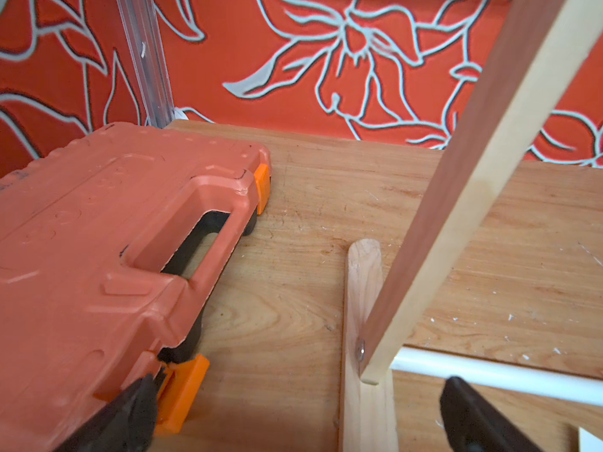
Question: what's the forward distance to the orange case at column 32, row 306 from the fingertips along the gripper's pointing direction
Measure in m. Answer in a sentence.
Answer: Counting only the direction the gripper points, the orange case is ahead of the jaw tips by 0.053 meters.

Question: The orange case on the left side of the tool? Yes or no?
Answer: yes

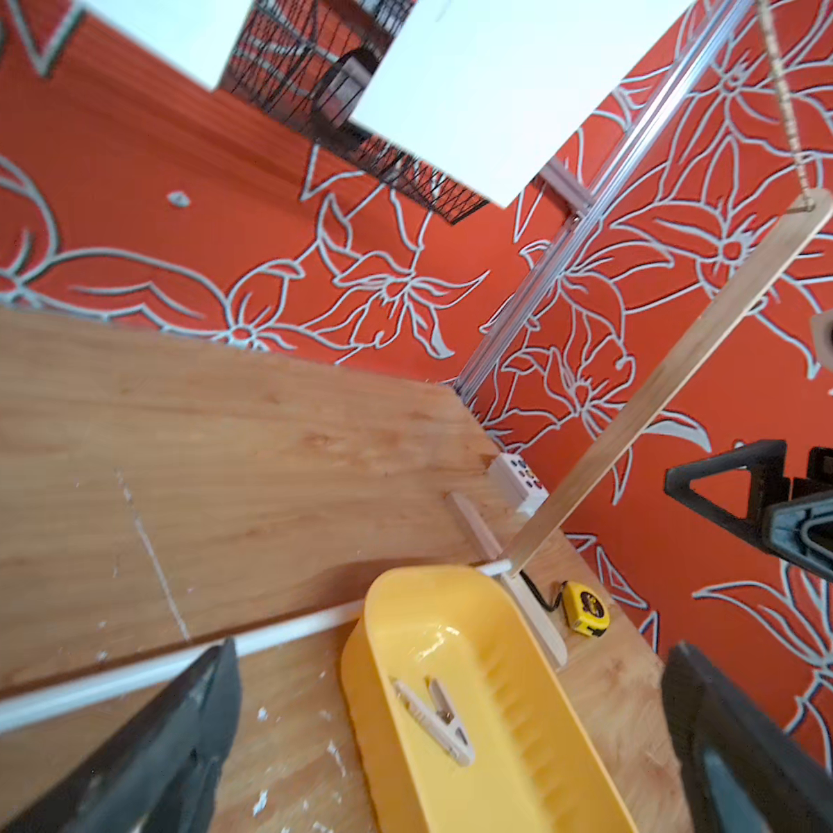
Question: what's the forward distance to the yellow tray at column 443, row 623 from the fingertips along the gripper's pointing direction
Measure in m. Answer in a sentence.
Answer: Counting only the direction the gripper points, the yellow tray is ahead of the jaw tips by 0.237 meters.

